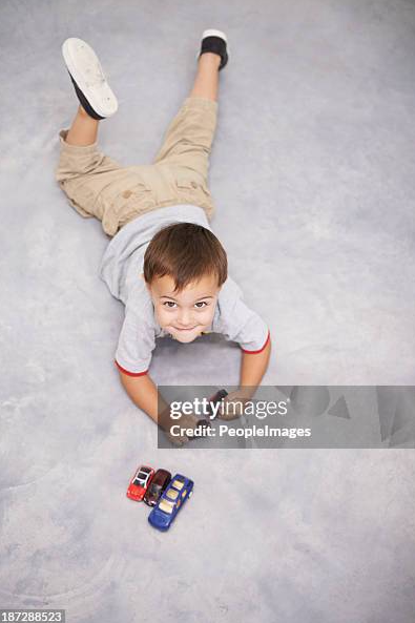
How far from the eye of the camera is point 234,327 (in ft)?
3.61

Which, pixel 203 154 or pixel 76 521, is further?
pixel 203 154

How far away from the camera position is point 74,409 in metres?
1.11

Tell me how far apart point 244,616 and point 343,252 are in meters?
0.79

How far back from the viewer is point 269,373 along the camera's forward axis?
1176mm

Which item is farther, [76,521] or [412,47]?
[412,47]

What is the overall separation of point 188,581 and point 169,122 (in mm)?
1110

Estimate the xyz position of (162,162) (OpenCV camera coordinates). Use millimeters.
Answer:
(-106, -351, 1371)

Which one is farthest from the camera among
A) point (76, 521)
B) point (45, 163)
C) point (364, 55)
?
point (364, 55)

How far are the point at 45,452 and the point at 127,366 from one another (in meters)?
0.21

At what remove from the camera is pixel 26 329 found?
47.3 inches

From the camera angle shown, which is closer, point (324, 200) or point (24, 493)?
point (24, 493)

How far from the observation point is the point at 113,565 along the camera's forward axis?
0.95 m

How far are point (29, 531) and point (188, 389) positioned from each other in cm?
38

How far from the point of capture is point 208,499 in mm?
1020

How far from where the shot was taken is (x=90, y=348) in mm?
1188

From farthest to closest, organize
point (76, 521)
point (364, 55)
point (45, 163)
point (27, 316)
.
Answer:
1. point (364, 55)
2. point (45, 163)
3. point (27, 316)
4. point (76, 521)

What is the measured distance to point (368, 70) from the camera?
5.51ft

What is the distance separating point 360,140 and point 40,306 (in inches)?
36.6

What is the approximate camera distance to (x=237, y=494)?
103 centimetres

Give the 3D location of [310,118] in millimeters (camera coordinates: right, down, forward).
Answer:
(279, -523, 1576)

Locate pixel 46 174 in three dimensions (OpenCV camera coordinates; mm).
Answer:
(-393, -334, 1422)

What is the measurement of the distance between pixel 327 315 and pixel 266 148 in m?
0.51
